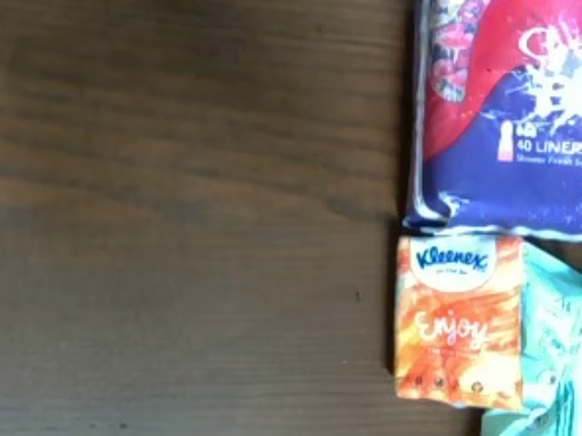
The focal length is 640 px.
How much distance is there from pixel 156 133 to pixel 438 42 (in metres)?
0.13

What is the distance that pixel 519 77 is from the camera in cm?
28.3

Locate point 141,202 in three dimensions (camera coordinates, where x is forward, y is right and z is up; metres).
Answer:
(0.289, -0.069, 0.007)

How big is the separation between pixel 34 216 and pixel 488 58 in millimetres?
205

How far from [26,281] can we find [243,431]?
0.392 ft

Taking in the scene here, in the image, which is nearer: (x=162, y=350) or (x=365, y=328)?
(x=162, y=350)

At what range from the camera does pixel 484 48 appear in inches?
11.18

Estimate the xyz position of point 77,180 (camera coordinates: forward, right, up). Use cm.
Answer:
(28.2, -9.7, 1.7)

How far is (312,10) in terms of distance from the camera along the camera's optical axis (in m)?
0.33

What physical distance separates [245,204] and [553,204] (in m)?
0.13

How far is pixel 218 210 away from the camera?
298mm

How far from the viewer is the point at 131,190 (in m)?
0.29

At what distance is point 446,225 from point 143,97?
0.15 metres

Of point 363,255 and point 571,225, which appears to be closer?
point 571,225

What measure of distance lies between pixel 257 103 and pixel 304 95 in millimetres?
24

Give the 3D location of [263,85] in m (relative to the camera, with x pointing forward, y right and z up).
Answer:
(0.313, -0.015, 0.063)

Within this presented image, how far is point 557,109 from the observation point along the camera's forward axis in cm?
28.5

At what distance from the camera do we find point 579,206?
0.29 meters

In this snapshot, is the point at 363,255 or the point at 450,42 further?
the point at 363,255

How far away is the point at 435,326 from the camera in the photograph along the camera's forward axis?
0.29m

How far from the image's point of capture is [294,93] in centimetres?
31.8
